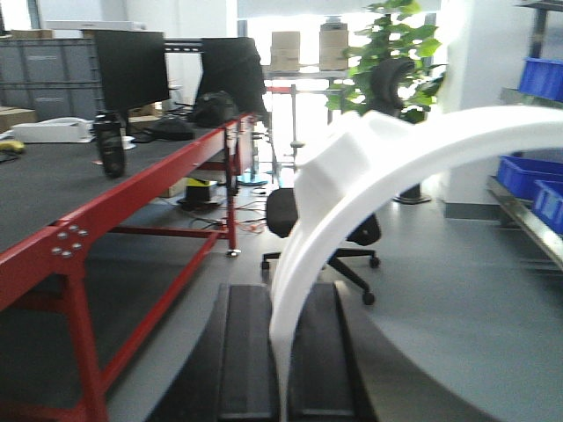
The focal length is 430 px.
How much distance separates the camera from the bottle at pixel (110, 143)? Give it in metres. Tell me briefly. The distance between the lens and the bottle at pixel (110, 143) is 1.40 m.
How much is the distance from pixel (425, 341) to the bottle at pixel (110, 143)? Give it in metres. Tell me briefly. The Euclidean distance from pixel (425, 341) to the bottle at pixel (110, 143) measures 1.39 m.
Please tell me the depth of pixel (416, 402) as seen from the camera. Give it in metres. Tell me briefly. The z-distance from the camera to pixel (416, 402) is 0.07 m.
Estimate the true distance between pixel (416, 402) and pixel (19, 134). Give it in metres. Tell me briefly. The straight-line distance between pixel (416, 402) and pixel (19, 134) is 2.22 m.
